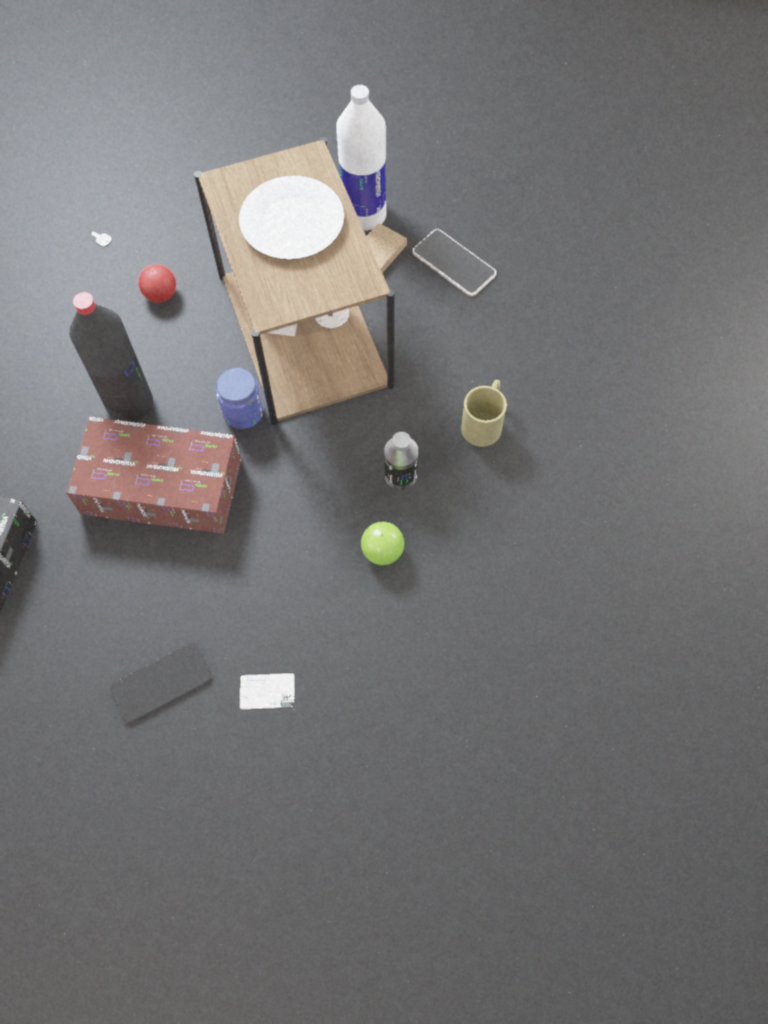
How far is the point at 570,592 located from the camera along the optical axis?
1.72 metres

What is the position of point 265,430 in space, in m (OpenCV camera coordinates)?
(-0.215, -0.148, 1.857)

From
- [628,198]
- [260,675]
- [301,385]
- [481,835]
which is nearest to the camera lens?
[481,835]

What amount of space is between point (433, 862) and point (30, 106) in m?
1.75

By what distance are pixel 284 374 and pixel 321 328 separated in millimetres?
121

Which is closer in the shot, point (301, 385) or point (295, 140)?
point (301, 385)

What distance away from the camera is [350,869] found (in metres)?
1.54

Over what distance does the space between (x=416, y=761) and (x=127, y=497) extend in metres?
0.64

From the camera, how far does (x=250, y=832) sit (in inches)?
61.59

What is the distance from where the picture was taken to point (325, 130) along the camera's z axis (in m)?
2.16

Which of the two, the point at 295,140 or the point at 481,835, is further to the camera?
the point at 295,140

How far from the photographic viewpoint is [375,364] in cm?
190.2

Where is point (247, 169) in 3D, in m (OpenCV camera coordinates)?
(-0.233, -0.585, 1.744)

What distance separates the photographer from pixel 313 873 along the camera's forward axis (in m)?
1.54

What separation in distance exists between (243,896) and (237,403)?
2.639ft

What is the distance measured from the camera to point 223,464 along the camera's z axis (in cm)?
173.0

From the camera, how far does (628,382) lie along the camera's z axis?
1.89 metres
